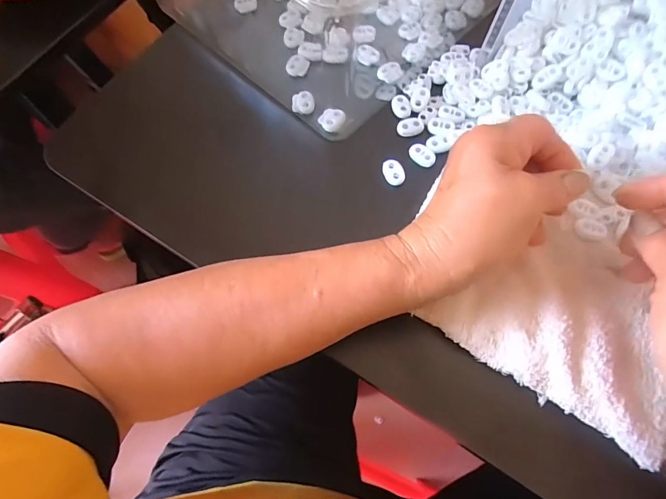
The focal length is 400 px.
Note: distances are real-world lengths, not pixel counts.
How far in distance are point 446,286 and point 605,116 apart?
0.215 metres

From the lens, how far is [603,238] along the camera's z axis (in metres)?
0.287

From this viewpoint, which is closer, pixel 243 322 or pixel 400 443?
pixel 243 322

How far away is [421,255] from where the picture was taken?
8.69 inches

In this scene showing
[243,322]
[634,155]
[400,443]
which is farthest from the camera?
[400,443]

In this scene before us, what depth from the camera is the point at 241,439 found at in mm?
407

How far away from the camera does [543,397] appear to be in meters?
0.260

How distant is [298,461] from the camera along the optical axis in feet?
1.426

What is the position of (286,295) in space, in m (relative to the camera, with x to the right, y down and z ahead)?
(-0.026, 0.026, 0.226)

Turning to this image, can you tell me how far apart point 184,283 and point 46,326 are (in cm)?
7.9

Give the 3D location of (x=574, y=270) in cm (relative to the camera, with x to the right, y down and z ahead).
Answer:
(16.5, 1.4, 28.0)

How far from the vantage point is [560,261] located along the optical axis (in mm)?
282

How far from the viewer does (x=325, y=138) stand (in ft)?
1.131

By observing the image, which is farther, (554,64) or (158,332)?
(554,64)

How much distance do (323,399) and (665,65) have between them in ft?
1.487

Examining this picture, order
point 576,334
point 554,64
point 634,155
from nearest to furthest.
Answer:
point 576,334 < point 634,155 < point 554,64

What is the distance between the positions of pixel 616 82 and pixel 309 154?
9.93 inches

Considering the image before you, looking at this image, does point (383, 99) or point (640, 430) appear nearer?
point (640, 430)

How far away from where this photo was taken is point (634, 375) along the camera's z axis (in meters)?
0.247

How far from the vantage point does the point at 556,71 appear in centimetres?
33.1

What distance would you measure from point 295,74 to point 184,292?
0.233 metres

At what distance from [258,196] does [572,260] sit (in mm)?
249

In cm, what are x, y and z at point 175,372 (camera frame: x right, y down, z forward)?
(-8.8, 6.9, 22.6)
